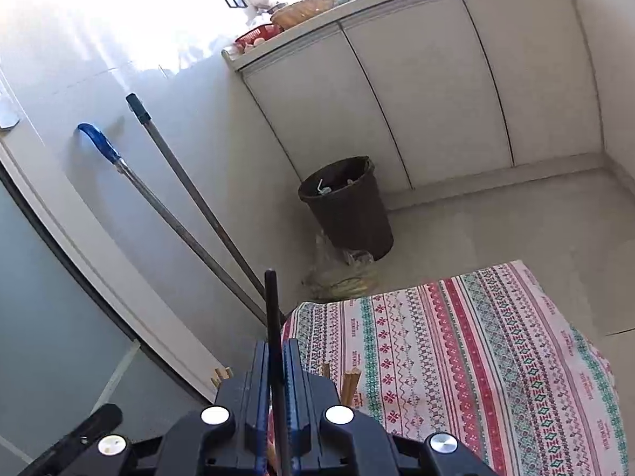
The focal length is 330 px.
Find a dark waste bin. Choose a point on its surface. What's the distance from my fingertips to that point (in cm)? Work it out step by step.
Where the fingertips would meet: at (280, 361), depth ≈ 12.9 cm
Dark waste bin: at (350, 214), depth ≈ 95.9 cm
Forward = object depth - fingertip depth = 95.9 - 12.9 = 83.0 cm
Right of the fingertips ≈ 21.6 cm
Down from the fingertips ≈ -20.2 cm
Total distance = √(forward² + right² + down²) = √(83.0² + 21.6² + (-20.2)²) = 88.1 cm
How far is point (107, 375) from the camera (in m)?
0.433
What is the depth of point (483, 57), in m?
0.703
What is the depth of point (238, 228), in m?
0.903
